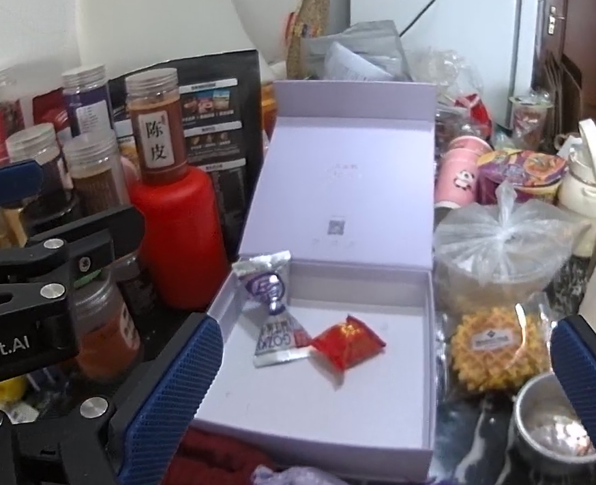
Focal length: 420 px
Which has the larger distance to the camera, the point at (318, 92) or the point at (389, 417)?
I think the point at (318, 92).

How far is the point at (559, 266) from me, looking through this camera in centimeters?
Looks like 36.4 cm.

Estimate the true distance between the point at (247, 41) and the point at (452, 176). [centimeters]
Roughly 45.0 cm.

What depth does the camera see the point at (452, 176) at in centimeters?
58.4 cm or so.

Which is more close to camera, the point at (247, 41) or the point at (213, 140)?
The closer one is the point at (213, 140).

how far apart the point at (213, 140) and the point at (209, 282)
[centimeters]
Around 17.5 cm.

Judge whether the point at (209, 282) lies more than 100 cm away from the camera.
no

